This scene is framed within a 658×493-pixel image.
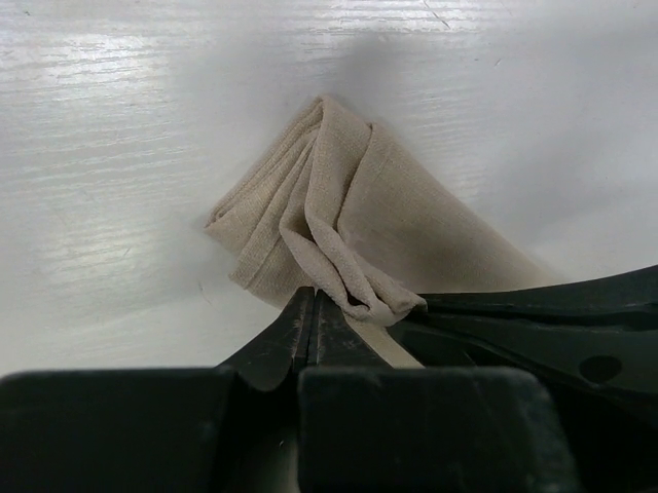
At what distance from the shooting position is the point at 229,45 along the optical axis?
5.46 inches

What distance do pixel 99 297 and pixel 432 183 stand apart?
0.145 metres

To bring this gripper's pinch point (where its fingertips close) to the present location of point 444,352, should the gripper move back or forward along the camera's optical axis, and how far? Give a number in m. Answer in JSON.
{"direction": "back", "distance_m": 0.019}

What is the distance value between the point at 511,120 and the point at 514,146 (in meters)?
0.012

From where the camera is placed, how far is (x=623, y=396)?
7.9 centimetres

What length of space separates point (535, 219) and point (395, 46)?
0.361 ft

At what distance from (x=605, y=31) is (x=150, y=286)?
0.221m

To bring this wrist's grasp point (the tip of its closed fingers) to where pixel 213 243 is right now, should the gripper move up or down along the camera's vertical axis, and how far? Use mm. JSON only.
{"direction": "up", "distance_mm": 20}

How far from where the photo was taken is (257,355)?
85 millimetres

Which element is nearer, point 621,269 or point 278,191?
point 278,191

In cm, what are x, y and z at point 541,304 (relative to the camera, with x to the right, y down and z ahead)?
(5.8, 1.5, 11.2)

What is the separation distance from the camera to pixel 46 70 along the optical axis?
12.9 centimetres

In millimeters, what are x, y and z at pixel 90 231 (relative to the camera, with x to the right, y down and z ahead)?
(-91, -8, 151)

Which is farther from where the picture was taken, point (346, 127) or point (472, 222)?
point (472, 222)

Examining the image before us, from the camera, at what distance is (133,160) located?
14.5 cm

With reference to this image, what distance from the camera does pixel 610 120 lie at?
0.189 m

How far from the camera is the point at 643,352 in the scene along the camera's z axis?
0.271 feet

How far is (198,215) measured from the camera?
0.158 m

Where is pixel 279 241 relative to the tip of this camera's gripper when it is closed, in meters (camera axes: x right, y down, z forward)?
(-0.015, -0.020, 0.013)

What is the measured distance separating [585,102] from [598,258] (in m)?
0.088

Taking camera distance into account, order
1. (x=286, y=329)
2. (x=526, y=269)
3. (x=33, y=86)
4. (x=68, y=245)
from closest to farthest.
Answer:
(x=286, y=329) → (x=33, y=86) → (x=68, y=245) → (x=526, y=269)

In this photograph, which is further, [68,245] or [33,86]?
[68,245]

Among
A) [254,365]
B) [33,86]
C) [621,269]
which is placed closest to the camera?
[254,365]

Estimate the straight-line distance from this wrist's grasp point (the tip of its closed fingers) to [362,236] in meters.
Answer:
0.036

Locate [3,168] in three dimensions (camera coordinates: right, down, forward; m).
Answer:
(-0.112, -0.029, 0.136)

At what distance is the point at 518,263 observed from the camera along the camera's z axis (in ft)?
0.638

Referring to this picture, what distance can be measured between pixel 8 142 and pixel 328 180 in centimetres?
11.0
